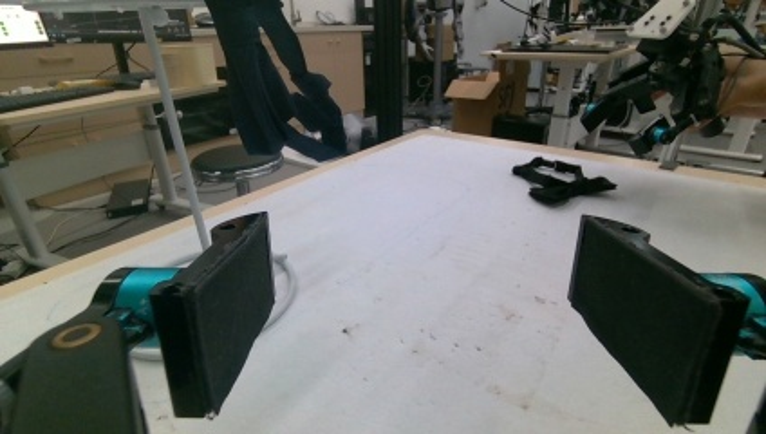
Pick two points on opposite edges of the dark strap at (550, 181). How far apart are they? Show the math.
Physical size ≈ 10.2 cm
Edges: (519, 176), (603, 191)
Apparent size = sqrt((603 - 519)^2 + (191 - 176)^2) = 85 px
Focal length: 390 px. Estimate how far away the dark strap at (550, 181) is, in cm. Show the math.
Depth = focal length * physical size / apparent size = 390 * 10.2 / 85 = 46.8 cm
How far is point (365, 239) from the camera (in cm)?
38.5
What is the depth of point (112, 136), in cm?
166.5
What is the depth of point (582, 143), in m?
2.478
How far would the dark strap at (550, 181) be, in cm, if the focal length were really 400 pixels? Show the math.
Depth = focal length * physical size / apparent size = 400 * 10.2 / 85 = 48.0 cm
